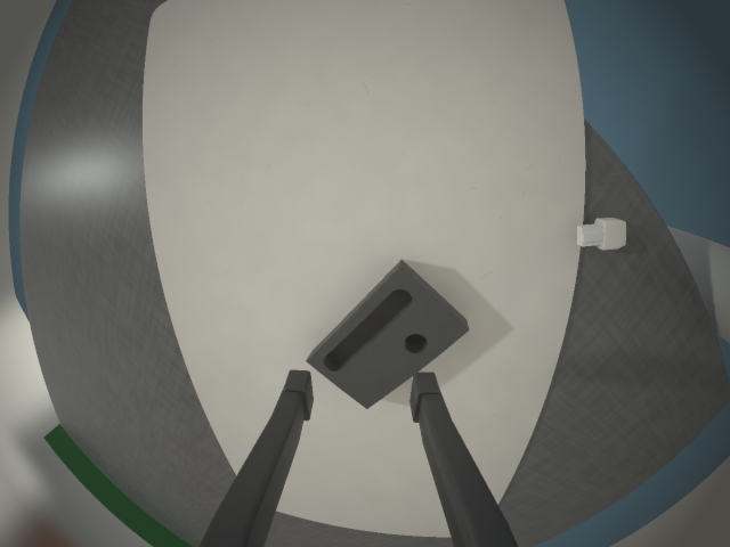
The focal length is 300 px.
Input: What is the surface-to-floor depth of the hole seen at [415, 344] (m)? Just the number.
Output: 0.012
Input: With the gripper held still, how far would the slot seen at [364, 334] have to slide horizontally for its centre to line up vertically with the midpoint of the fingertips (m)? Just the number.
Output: 0.009
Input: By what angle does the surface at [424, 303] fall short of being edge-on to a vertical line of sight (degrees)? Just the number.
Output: 90
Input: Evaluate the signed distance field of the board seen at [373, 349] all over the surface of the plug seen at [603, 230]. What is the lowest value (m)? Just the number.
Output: 0.085
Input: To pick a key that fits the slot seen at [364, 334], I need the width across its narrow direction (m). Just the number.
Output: 0.014
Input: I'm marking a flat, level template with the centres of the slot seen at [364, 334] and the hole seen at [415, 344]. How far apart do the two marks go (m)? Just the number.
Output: 0.032
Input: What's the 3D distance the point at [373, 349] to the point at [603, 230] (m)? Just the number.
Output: 0.160
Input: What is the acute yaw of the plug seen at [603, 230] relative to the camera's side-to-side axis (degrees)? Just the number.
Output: 10
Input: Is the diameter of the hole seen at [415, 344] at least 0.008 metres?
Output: yes
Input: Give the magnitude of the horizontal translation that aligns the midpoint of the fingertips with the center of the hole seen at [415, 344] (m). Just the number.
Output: 0.024
